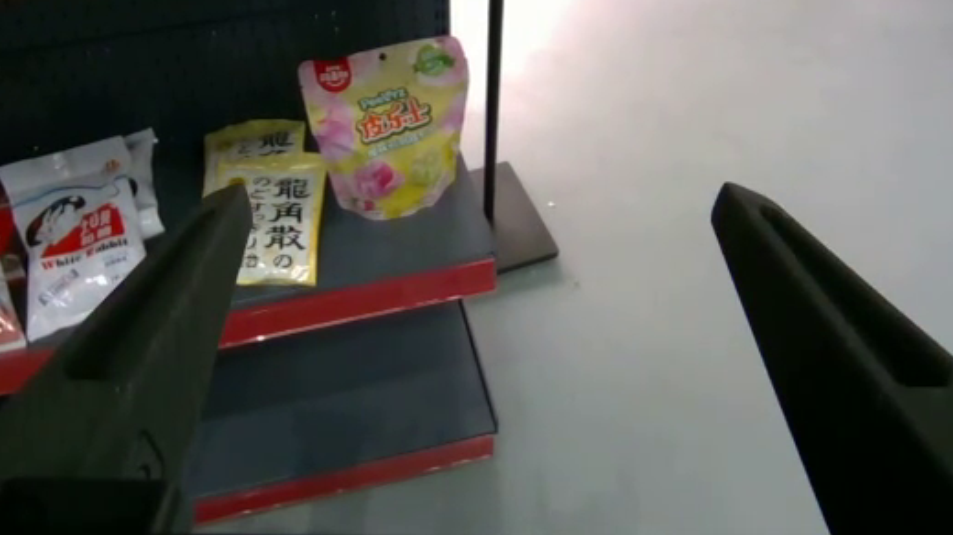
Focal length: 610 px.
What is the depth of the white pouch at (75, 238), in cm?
64.2
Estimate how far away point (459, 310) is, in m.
1.123
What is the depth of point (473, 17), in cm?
194.5
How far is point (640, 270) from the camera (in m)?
1.333
